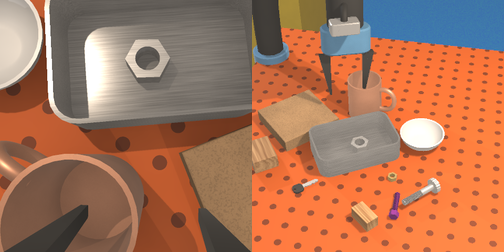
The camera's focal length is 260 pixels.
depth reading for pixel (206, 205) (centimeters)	18.7
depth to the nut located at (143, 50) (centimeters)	21.9
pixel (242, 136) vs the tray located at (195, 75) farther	tray located at (195, 75)
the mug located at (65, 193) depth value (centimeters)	22.2
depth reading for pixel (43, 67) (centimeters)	24.1
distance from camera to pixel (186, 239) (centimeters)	21.1
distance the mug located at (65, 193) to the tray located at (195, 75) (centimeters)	15.0
